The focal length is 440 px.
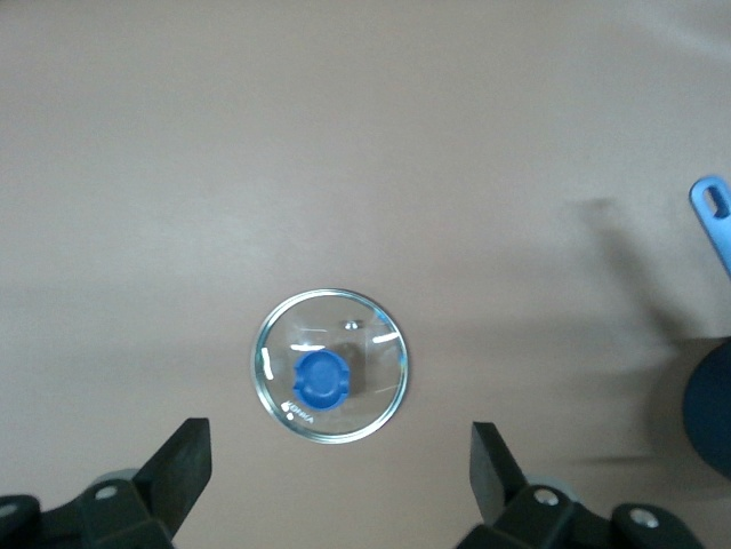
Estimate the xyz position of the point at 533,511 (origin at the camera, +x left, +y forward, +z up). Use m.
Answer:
(-0.037, 0.100, -0.053)

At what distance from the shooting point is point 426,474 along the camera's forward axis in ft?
1.617

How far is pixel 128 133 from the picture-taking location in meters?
0.493

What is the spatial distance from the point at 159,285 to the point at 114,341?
3.40 inches

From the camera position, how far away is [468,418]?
485 mm

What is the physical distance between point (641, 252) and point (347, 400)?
0.351 metres

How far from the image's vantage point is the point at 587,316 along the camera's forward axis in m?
0.469

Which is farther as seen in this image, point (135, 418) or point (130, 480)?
point (135, 418)

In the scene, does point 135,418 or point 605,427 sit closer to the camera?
point 605,427

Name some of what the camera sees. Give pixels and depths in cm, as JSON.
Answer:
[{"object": "lid", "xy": [332, 366], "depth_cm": 43.9}]

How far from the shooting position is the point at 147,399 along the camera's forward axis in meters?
0.511

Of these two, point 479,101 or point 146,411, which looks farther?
point 146,411

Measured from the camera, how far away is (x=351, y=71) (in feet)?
1.544

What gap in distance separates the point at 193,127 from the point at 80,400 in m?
0.345

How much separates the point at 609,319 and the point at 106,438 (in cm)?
58.6

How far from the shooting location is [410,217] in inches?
18.72

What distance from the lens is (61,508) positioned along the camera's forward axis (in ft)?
0.346

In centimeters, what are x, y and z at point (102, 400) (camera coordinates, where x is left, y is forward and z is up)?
(31.4, 51.6, -14.3)
